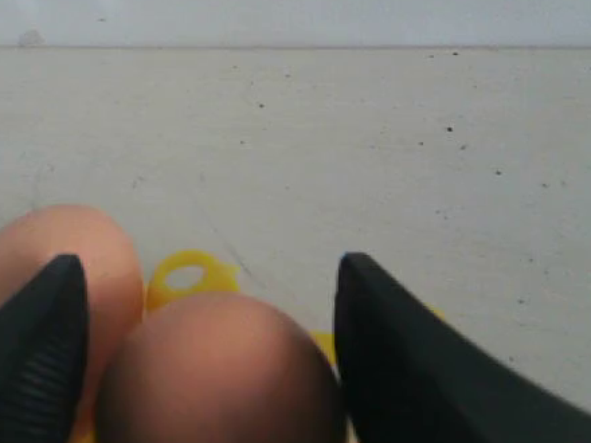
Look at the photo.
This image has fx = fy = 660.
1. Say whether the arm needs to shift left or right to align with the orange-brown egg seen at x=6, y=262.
Left.
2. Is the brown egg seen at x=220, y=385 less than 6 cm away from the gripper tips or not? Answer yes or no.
Yes.
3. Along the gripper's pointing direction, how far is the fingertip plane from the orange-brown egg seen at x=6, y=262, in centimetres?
1.4 cm.
